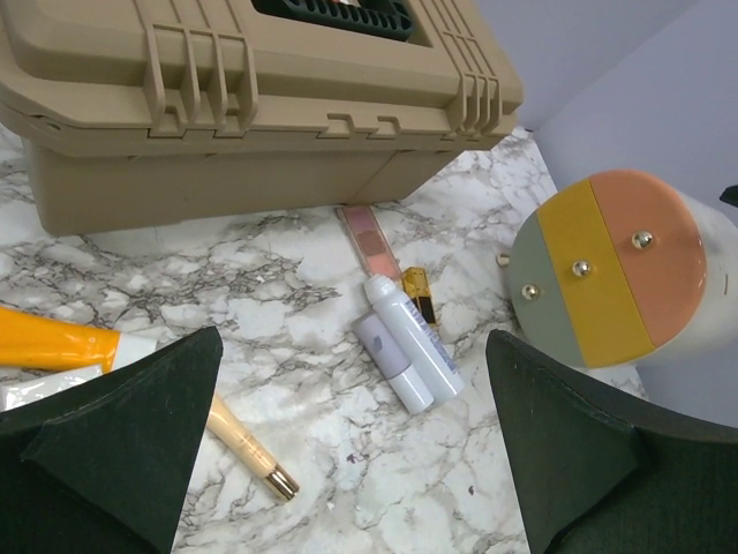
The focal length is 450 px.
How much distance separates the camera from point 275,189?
44.1 cm

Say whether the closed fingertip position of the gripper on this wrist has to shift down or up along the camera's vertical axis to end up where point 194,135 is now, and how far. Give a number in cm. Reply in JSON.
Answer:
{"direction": "up", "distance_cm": 10.8}

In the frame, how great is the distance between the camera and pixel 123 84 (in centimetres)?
23.8

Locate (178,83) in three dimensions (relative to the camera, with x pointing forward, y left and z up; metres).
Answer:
(0.252, 0.109, 0.112)

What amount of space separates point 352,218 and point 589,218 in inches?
11.32

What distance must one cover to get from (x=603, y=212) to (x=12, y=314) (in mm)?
583

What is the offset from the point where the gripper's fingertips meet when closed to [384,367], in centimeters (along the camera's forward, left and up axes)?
(32.5, -1.9, -7.0)

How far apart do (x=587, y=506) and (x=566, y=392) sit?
0.067 ft

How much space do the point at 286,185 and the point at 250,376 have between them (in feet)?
0.604

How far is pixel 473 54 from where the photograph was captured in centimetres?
42.2

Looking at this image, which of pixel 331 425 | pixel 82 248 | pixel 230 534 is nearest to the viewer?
pixel 230 534

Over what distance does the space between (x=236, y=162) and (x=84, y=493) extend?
312 mm

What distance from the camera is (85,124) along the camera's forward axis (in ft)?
0.746

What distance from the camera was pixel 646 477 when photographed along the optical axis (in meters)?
0.064

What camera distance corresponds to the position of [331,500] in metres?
0.406

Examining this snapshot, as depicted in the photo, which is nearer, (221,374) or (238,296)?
(221,374)

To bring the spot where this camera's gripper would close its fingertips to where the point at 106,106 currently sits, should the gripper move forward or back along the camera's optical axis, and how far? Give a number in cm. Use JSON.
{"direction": "forward", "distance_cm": 8.3}

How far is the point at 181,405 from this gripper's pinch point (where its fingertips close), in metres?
0.055

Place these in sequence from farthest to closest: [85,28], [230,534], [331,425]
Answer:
[331,425], [230,534], [85,28]

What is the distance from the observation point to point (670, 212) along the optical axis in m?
0.473

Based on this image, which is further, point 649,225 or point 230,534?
point 649,225

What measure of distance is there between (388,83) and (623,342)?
379mm

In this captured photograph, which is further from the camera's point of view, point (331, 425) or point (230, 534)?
point (331, 425)

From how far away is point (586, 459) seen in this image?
0.267 feet

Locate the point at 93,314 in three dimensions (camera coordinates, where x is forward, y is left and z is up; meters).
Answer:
(0.362, 0.226, -0.026)

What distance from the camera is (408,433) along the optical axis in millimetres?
478

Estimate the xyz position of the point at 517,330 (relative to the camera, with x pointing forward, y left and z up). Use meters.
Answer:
(0.644, -0.206, -0.069)
